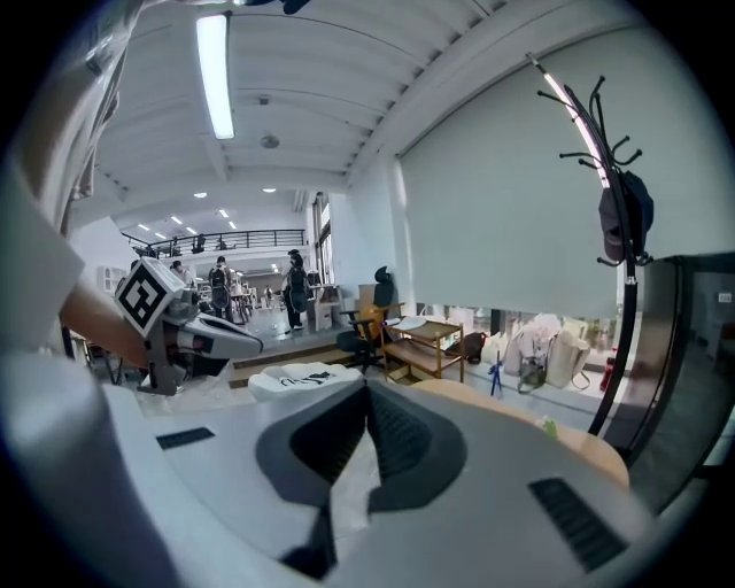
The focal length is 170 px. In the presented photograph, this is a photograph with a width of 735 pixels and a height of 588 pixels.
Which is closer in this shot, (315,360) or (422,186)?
(422,186)

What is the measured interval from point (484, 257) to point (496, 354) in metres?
0.722

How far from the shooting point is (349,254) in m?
3.021

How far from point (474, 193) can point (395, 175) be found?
1110 mm

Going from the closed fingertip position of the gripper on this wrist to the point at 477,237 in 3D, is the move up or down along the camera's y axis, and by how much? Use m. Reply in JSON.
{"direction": "up", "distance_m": 0.517}

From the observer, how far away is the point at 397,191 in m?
1.877

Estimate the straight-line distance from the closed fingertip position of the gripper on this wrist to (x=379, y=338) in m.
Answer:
1.670

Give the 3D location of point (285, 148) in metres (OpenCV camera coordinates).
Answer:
(-1.156, -1.995, 1.786)

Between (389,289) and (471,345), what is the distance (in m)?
0.955

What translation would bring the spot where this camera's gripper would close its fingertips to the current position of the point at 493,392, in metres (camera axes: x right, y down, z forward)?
(0.861, 0.623, 0.854)

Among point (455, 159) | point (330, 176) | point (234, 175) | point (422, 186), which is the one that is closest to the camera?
point (455, 159)

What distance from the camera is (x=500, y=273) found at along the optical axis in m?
1.086

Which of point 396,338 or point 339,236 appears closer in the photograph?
point 396,338

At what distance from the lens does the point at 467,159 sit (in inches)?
43.94

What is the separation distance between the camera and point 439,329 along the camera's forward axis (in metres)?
1.114

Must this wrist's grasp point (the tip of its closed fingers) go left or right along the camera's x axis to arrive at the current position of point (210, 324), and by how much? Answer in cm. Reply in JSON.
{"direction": "left", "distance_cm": 22.5}

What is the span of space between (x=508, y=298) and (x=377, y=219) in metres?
1.710

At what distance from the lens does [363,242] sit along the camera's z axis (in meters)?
2.508

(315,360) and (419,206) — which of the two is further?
(315,360)

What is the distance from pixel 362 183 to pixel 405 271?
157.6cm

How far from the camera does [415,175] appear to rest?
1.684m

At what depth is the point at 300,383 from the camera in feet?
3.824

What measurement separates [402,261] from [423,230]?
40.7cm

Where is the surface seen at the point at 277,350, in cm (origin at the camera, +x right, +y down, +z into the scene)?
(-135.1, 80.7, 226.6)

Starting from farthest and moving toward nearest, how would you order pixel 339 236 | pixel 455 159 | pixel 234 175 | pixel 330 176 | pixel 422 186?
pixel 339 236 → pixel 330 176 → pixel 234 175 → pixel 422 186 → pixel 455 159

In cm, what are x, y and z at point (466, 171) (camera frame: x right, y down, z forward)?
(80.9, -104.0, 115.8)

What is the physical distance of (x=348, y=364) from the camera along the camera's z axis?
2159 mm
